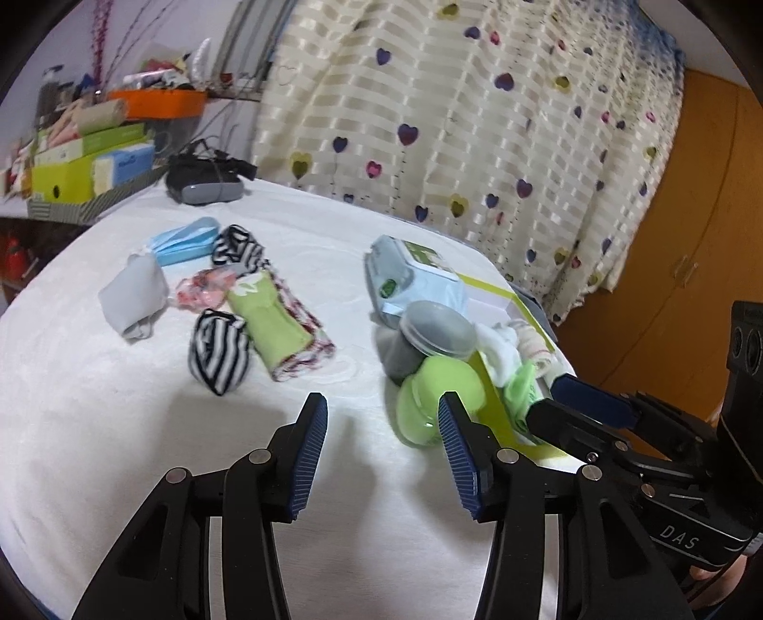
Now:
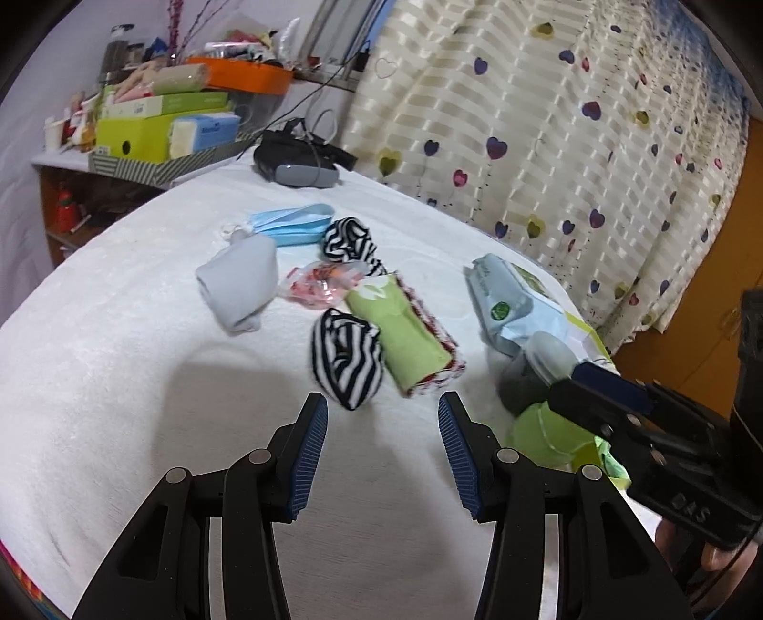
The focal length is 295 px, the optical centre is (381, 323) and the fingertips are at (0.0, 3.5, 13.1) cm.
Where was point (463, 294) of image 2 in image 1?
[357, 278]
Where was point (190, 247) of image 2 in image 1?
[105, 275]
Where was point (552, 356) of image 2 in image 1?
[428, 323]
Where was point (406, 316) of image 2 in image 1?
[275, 305]
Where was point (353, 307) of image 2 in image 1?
[232, 305]
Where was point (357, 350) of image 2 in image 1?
[221, 342]
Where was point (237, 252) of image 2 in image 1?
[125, 272]
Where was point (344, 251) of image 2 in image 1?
[227, 256]
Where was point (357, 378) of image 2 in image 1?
[222, 366]
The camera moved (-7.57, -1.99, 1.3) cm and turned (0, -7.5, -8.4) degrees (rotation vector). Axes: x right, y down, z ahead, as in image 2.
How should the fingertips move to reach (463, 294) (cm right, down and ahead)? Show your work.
In image 1: (357, 278)
Lens distortion: small
Corrected for the turn = (357, 278) rotated by (0, 7.5, 8.4) degrees = (402, 278)
Shift in x = 402 - 463 = -61 px
Pixels from centre = 402 - 381 = 21 px
Depth = (focal length × move right - pixels from centre × move ahead) / shift = (295 × (-7.57) - 21 × 1.3) / (-61) = (-2233.15 - 27.3) / (-61) = -2260.45 / (-61) = 37.1 cm
Right of the camera ≈ 10.6 cm
Down from the camera ≈ -3.7 cm
Offset = (right, down, depth) - fingertips = (10.6, -3.7, 37.1) - (0.0, 3.5, 13.1) = (10.6, -7.2, 24.0) cm
Between the fingers? no
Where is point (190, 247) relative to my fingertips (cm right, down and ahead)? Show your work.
In image 1: (105, 275)
Lens distortion: too large to triangulate
Depth ≈ 23.1 cm
Right of the camera ≈ -18.1 cm
Down from the camera ≈ -7.2 cm
Offset = (right, down, depth) - fingertips = (-18.1, -7.2, 23.1) - (0.0, 3.5, 13.1) = (-18.1, -10.7, 10.0) cm
Between the fingers? no
